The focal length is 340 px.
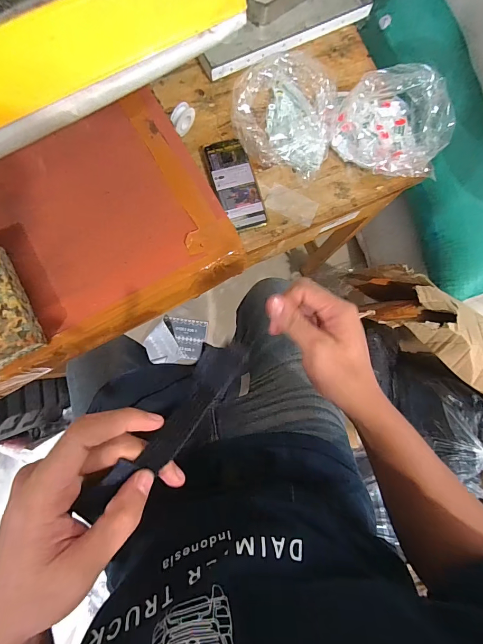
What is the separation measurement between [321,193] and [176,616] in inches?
24.08

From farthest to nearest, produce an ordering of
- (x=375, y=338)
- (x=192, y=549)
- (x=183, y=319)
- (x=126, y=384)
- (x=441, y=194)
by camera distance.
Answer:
(x=183, y=319)
(x=375, y=338)
(x=441, y=194)
(x=126, y=384)
(x=192, y=549)

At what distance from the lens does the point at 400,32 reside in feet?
2.701

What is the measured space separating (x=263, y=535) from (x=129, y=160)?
46.6 centimetres

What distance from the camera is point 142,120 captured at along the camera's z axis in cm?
45.5

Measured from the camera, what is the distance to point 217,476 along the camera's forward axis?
1.397 ft

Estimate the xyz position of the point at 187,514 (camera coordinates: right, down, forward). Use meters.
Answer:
(-0.059, 0.210, 0.367)

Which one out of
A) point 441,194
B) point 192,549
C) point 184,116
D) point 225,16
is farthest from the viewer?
point 441,194

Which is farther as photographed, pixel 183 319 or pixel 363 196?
pixel 183 319

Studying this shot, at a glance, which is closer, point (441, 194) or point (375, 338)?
point (441, 194)

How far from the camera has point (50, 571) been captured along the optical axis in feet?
0.637

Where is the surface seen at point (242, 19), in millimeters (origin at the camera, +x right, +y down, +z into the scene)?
(0, -181, 202)

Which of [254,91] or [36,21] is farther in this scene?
[254,91]

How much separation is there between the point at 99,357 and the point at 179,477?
0.439 metres

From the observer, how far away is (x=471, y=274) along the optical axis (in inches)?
37.09

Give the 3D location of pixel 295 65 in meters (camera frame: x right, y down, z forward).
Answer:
(0.091, -0.436, 0.571)

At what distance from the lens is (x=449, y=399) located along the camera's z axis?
2.943 ft

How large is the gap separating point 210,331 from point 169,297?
2.811ft

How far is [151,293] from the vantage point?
42.6 cm

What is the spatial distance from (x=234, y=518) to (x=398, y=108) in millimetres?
726

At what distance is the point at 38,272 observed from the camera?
42.3 cm

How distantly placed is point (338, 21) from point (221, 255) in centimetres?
55.7

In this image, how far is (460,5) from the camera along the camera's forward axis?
2.252 ft
